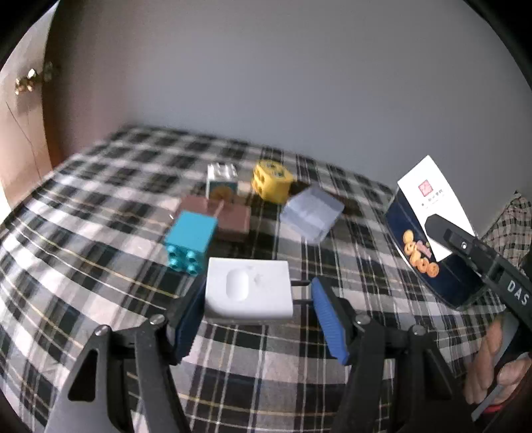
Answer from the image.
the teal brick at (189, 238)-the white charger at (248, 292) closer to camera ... the white charger
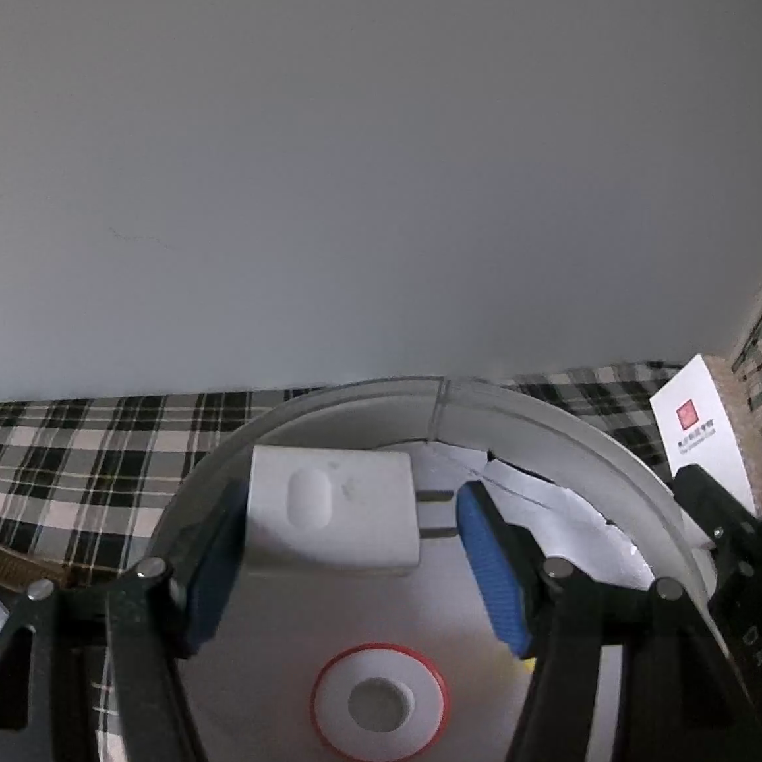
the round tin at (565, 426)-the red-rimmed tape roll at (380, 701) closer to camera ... the red-rimmed tape roll
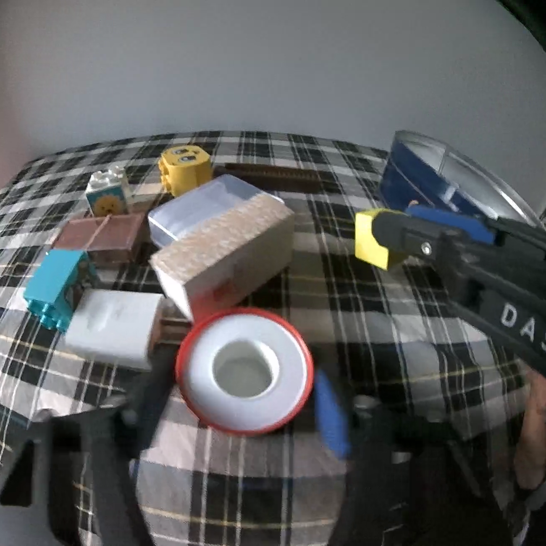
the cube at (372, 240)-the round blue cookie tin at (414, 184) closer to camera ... the cube
